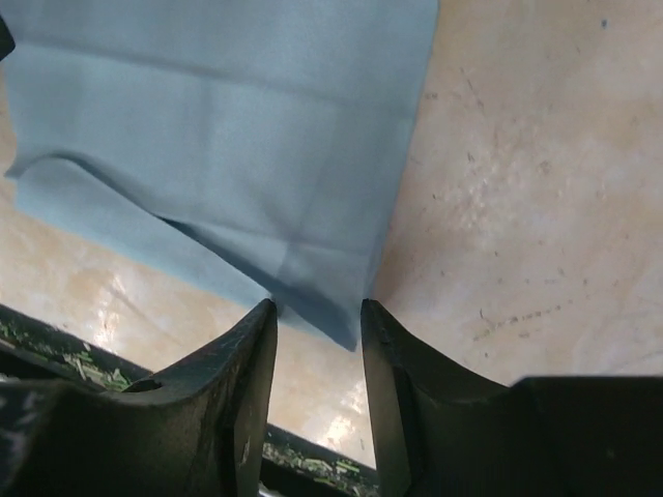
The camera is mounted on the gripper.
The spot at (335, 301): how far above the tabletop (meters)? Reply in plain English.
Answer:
Its height is 0.00 meters.
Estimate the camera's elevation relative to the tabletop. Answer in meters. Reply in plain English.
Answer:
It's 0.13 meters up.
